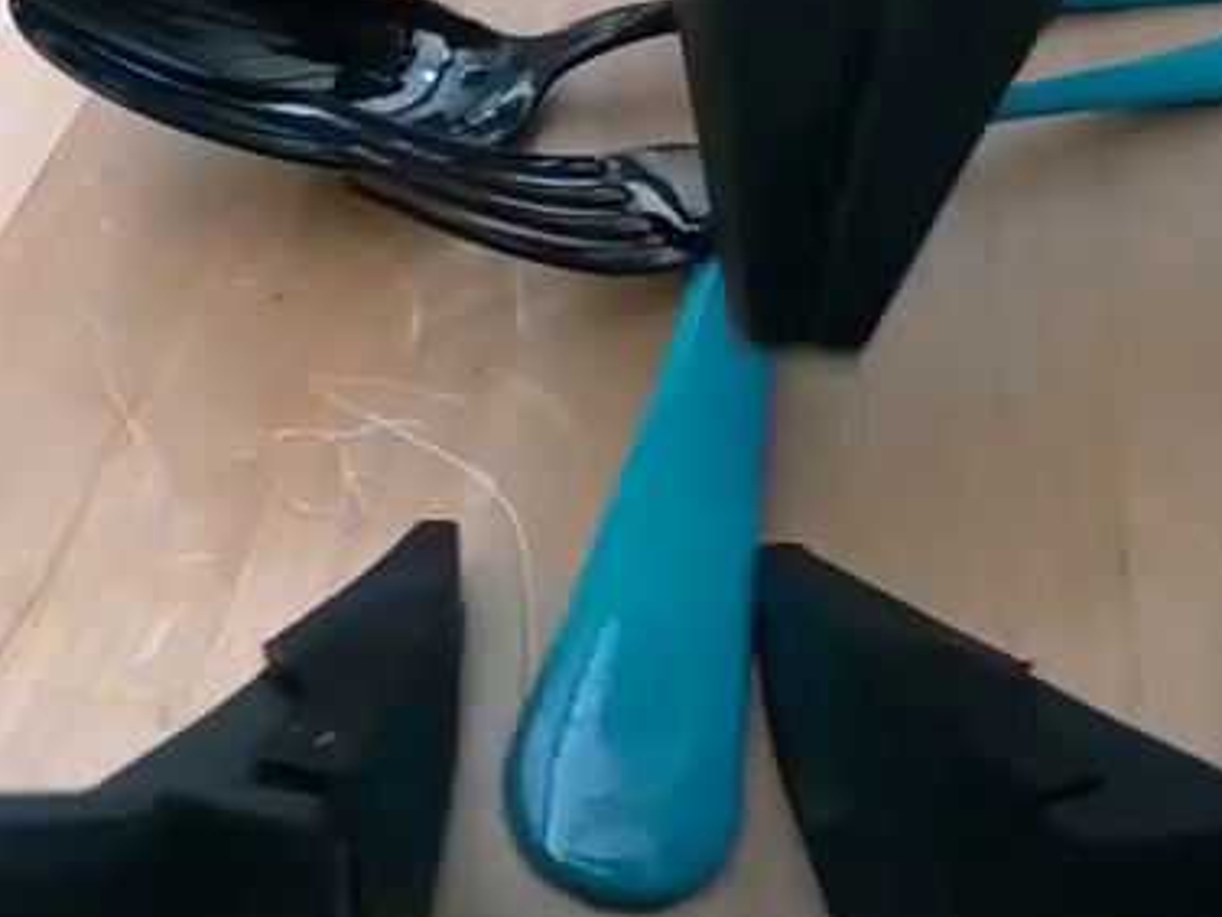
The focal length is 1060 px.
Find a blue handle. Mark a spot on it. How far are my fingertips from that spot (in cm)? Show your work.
Where the fingertips would meet: at (623, 601), depth ≈ 11.0 cm
Blue handle: at (622, 769), depth ≈ 8.5 cm
Ahead = object depth - fingertip depth = 8.5 - 11.0 = -2.5 cm
Right of the fingertips ≈ -0.2 cm
Down from the fingertips ≈ 0.9 cm
Straight-line distance = sqrt(ahead^2 + right^2 + down^2) = sqrt((-2.5)^2 + (-0.2)^2 + 0.9^2) = 2.7 cm
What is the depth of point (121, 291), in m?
0.118
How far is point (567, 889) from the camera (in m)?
0.084
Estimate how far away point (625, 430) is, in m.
0.107
